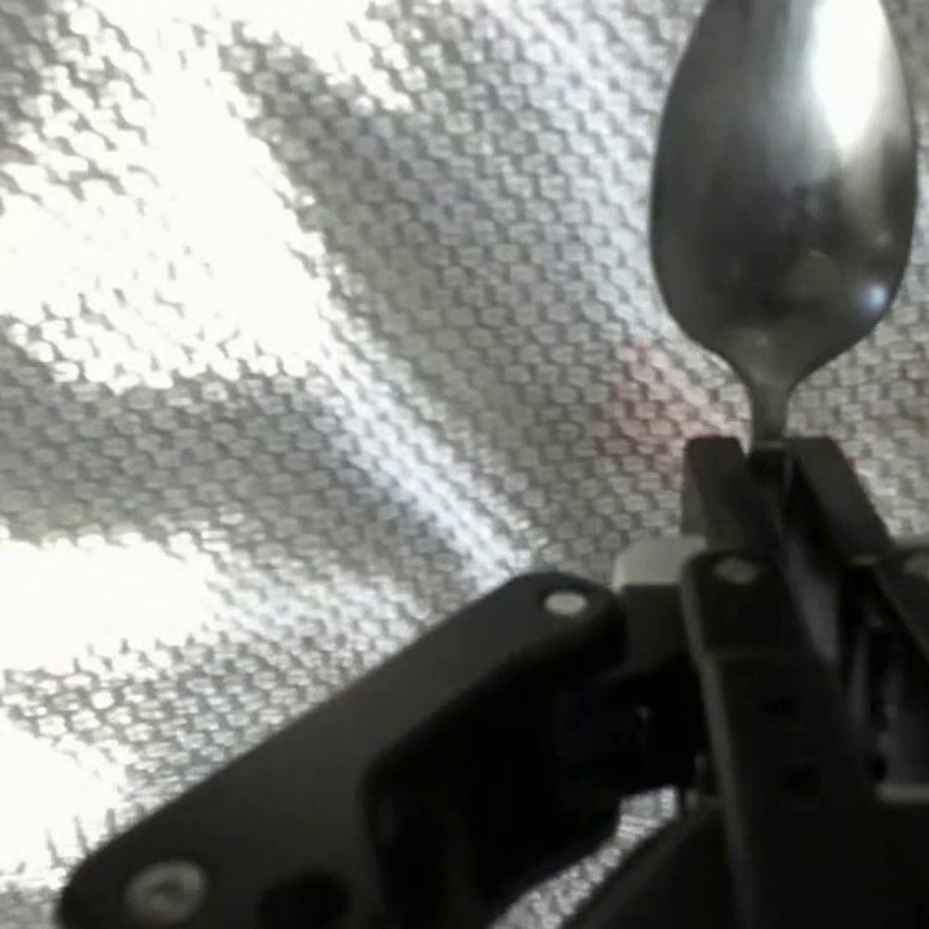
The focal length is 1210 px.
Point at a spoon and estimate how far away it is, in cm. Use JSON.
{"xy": [784, 152], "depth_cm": 15.2}
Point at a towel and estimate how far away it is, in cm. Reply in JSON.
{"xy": [476, 210], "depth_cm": 19.6}
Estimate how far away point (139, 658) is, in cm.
21.7
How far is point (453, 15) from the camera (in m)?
0.19
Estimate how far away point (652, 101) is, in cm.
19.4
